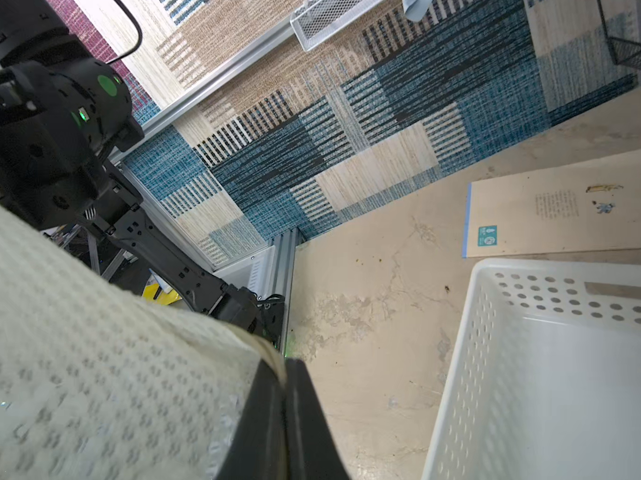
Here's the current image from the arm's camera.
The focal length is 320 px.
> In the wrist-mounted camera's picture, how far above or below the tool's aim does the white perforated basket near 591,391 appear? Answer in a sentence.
The up/down offset of the white perforated basket near 591,391 from the tool axis, in the end effector's frame, is 20.0 cm down.
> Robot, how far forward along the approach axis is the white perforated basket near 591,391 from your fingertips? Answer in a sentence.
Along where the gripper points, the separation between its tips and the white perforated basket near 591,391 is 13.4 cm.
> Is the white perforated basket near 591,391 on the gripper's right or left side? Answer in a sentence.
Measured against the claw, the white perforated basket near 591,391 lies right.
